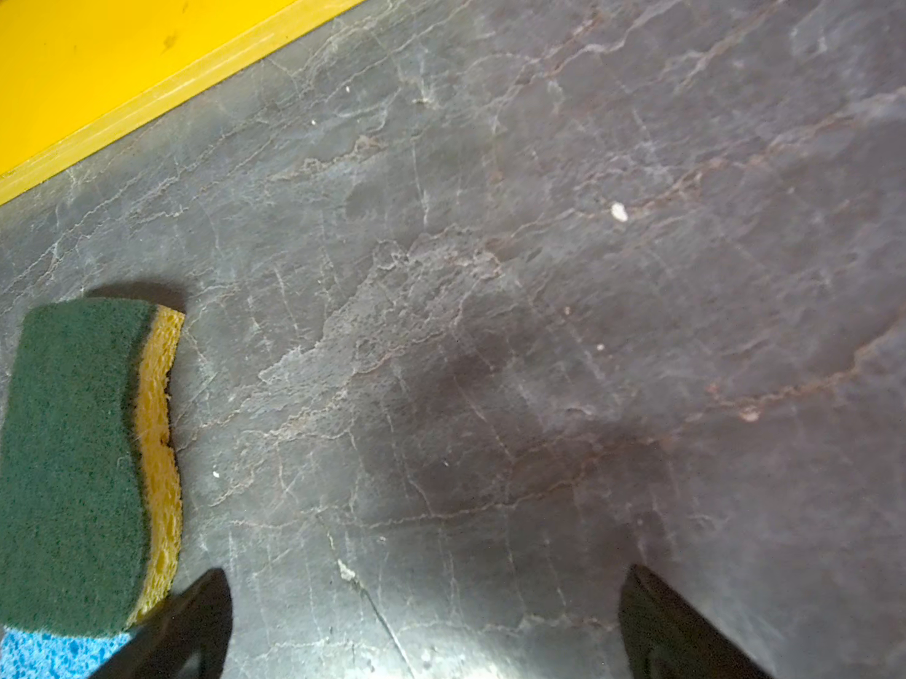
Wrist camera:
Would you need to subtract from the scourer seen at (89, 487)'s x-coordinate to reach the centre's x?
No
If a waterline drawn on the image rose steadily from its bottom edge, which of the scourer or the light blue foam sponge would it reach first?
The light blue foam sponge
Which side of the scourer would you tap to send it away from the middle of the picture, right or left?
Right
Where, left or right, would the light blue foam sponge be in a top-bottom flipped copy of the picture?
Left
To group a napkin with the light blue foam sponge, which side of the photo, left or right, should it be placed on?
Left
